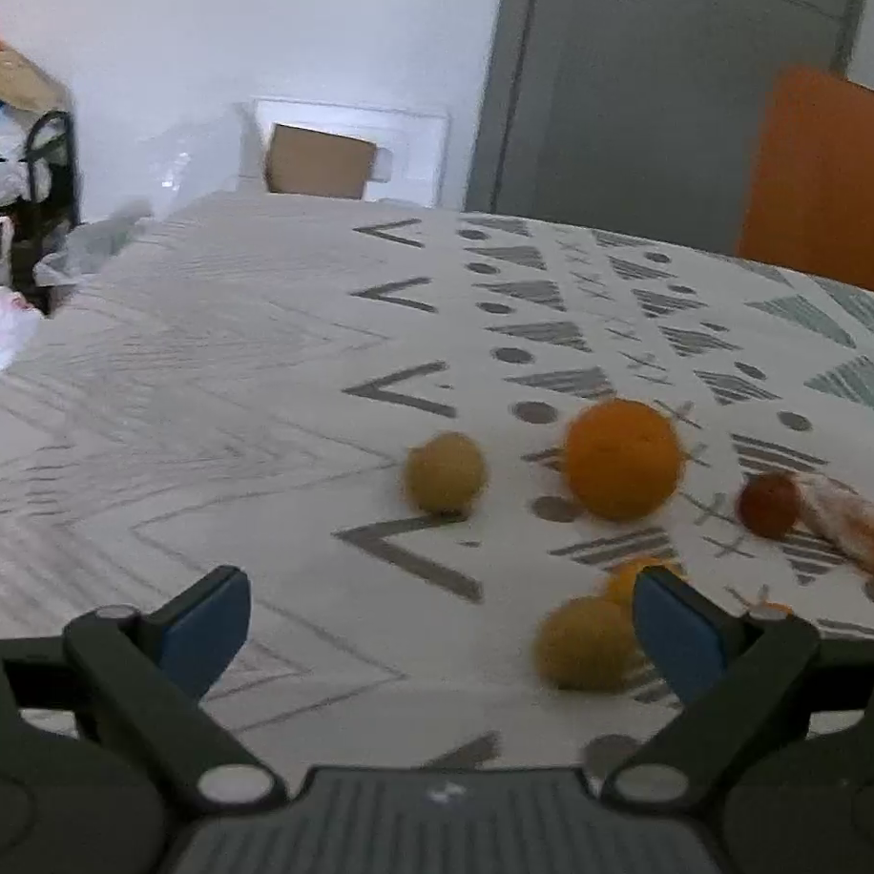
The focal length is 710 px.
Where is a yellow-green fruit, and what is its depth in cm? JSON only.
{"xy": [444, 470], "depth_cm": 22.0}
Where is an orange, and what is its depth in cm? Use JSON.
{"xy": [624, 462], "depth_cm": 22.6}
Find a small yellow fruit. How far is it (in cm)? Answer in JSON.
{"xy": [613, 582], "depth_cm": 19.8}
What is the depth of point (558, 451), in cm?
26.2
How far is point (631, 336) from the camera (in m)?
0.35
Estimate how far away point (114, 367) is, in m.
0.27
